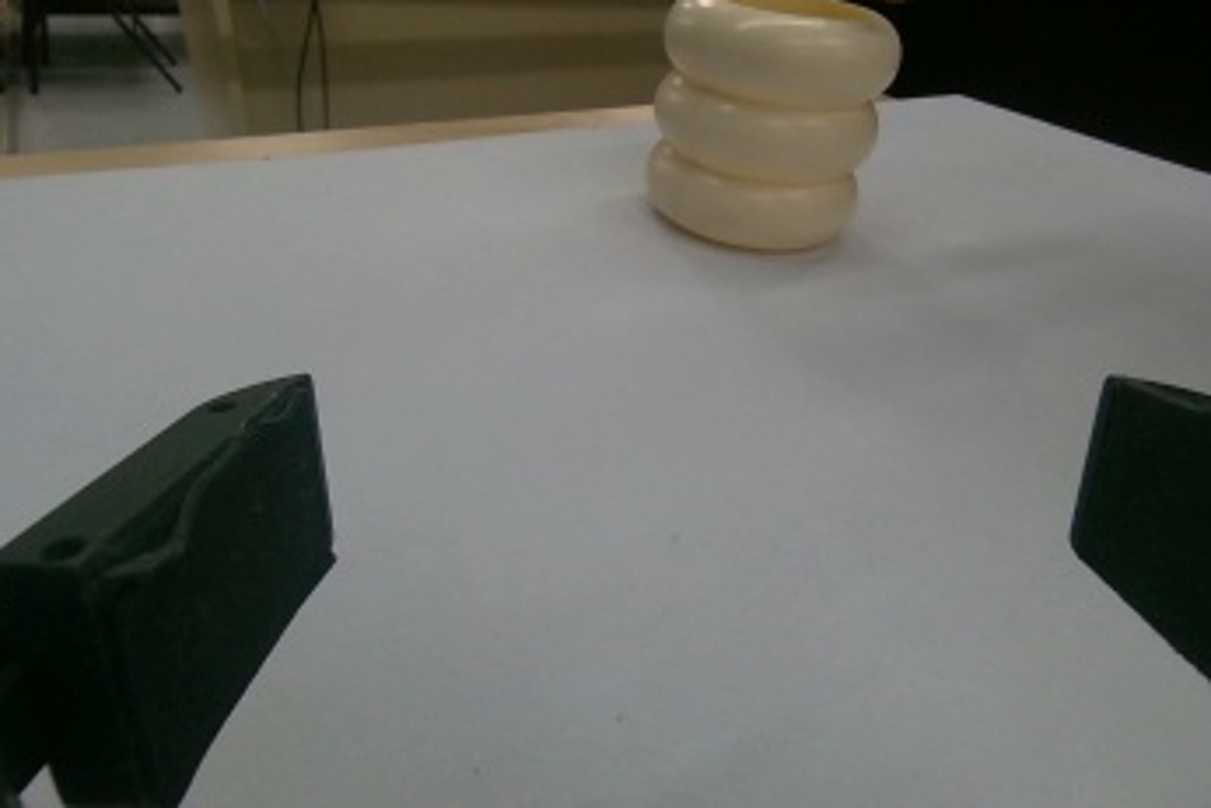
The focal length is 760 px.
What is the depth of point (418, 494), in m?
0.200
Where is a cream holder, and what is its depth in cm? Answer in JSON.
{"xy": [785, 57], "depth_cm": 30.1}
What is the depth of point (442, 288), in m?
0.293
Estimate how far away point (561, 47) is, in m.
1.592
